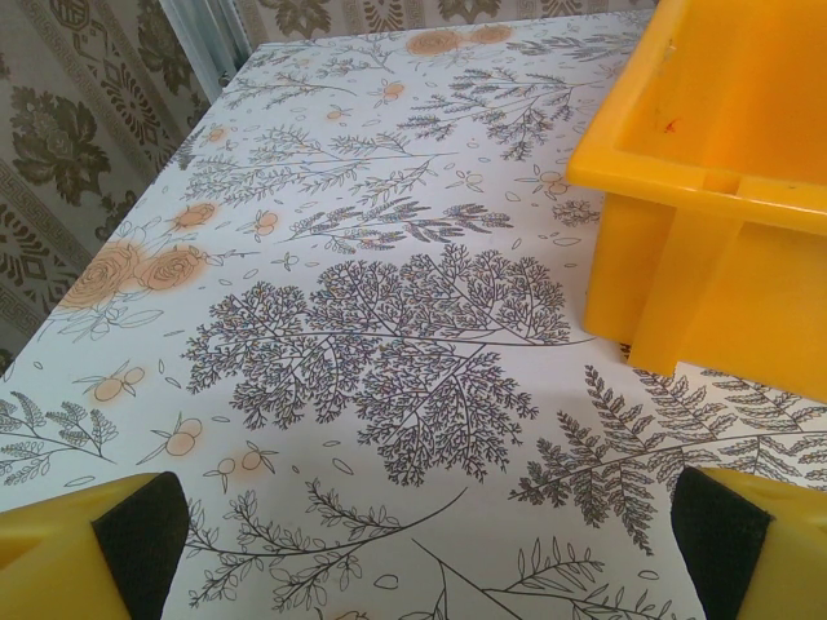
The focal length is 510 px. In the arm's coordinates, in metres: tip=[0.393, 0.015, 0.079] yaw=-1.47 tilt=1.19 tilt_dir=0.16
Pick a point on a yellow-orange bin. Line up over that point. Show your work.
Yellow-orange bin: pixel (704, 142)
Going straight down, the gripper lands at: (458, 582)
Gap right in the image: about 0.116 m
Gap up in the image: about 0.156 m
Image right, in the arm's axes = (cos(yaw), sin(yaw)) = (cos(-1.47), sin(-1.47)) = (0.101, -0.995)
Image up, in the arm's axes = (-sin(yaw), cos(yaw)) = (0.995, 0.101)
Move = gap right * image right + gap up * image up = 0.116 * (0.101, -0.995) + 0.156 * (0.995, 0.101) = (0.167, -0.100) m
New position = tip + move = (0.393, 0.015) + (0.167, -0.100) = (0.560, -0.085) m
Length of the move = sqrt(0.167^2 + (-0.100)^2) = 0.195 m
Lined up to begin with (within 0.02 m)? 0.195 >= 0.02, so no
